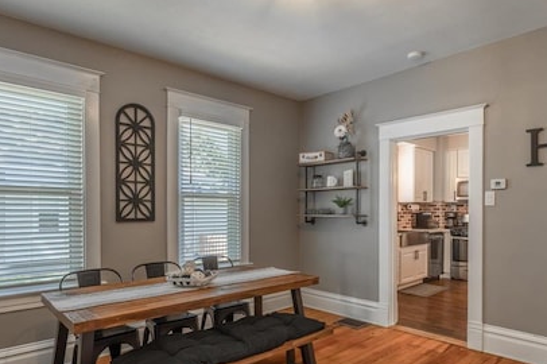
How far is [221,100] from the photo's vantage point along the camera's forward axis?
13.9 ft

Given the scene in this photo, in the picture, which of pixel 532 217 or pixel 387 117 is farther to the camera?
pixel 387 117

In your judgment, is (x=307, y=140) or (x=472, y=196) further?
(x=307, y=140)

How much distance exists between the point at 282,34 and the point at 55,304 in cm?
254

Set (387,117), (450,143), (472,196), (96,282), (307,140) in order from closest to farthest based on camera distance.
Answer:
(96,282)
(472,196)
(387,117)
(307,140)
(450,143)

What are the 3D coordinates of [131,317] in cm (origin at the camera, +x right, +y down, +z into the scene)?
(-74, 72, 196)

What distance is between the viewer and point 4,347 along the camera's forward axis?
110 inches

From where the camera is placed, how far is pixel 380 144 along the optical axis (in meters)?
4.08

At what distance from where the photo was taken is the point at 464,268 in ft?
20.5

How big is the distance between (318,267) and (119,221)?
2.43m

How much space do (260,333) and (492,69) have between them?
2938mm

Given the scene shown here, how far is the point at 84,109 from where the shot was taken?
331 cm

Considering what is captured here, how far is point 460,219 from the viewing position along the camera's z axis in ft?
22.5

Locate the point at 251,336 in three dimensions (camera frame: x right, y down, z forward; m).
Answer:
(-0.13, 0.96, 2.25)

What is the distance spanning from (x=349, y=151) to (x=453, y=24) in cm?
167

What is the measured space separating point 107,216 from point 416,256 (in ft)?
15.4

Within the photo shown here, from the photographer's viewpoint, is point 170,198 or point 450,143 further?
point 450,143

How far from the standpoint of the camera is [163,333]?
109 inches

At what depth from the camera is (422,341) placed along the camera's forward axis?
3.38 meters

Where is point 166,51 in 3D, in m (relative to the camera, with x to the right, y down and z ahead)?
(-0.96, -1.16, 3.60)

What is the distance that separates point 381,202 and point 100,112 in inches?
113

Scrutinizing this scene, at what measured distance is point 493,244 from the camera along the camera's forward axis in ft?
10.2

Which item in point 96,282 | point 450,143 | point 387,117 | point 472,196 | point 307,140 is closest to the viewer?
point 96,282
